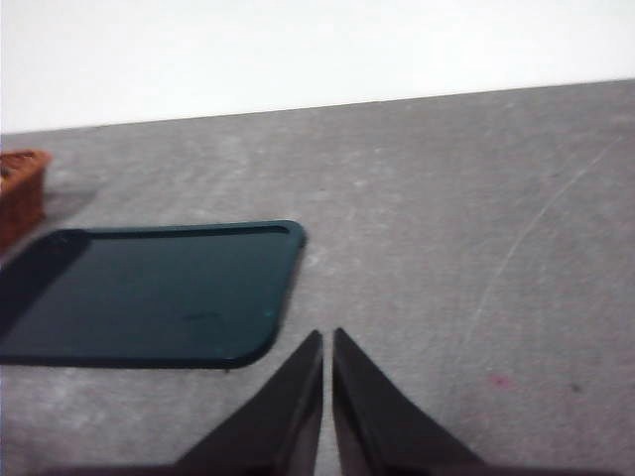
Q1. Compute the distance along the gripper's forward axis from the finger tips to the tray at (149, 292).
A1. Roughly 208 mm ahead of the tips.

Q2. sideways move needed to align with the tray at (149, 292)?
A2. It's 138 mm left.

Q3. How far must the arm move sideways so the gripper is aligned with the basket at (20, 194)?
A3. My estimate is 297 mm left.

